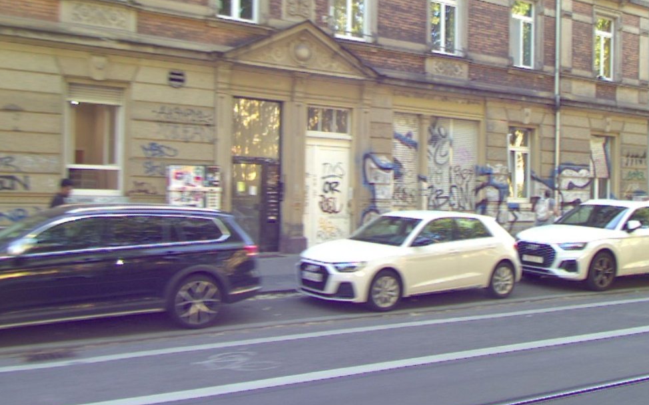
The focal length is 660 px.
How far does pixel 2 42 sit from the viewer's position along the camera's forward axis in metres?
12.8

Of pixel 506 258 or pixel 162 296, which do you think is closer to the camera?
pixel 162 296

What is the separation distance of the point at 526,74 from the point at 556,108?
1.55 metres

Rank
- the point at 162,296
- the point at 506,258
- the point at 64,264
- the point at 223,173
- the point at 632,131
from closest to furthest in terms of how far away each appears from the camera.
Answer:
the point at 64,264 < the point at 162,296 < the point at 506,258 < the point at 223,173 < the point at 632,131

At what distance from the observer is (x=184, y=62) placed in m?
14.7

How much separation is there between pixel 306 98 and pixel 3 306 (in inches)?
409

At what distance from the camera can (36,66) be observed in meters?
13.1

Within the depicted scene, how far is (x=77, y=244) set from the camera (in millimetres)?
8522

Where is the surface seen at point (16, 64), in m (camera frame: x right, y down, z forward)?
(-6.05, -2.61, 12.91)

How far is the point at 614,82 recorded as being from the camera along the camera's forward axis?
876 inches

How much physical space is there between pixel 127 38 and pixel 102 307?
7747mm

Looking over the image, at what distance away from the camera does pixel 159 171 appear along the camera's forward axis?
14429mm

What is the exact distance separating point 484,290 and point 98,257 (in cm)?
654

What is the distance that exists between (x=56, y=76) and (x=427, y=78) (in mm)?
9533

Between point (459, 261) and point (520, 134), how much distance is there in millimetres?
11563

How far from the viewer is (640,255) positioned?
12916mm

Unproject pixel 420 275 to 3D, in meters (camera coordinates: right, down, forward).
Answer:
(1.48, 1.09, 10.19)

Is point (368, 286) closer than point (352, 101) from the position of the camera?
Yes

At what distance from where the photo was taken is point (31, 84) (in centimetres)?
1306

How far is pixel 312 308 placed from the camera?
9.65 m

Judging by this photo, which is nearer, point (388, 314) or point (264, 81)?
point (388, 314)

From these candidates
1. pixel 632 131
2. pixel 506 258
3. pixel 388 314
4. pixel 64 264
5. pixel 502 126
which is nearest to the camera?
pixel 64 264

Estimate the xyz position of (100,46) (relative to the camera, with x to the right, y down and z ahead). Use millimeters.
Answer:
(-4687, -3144, 13685)
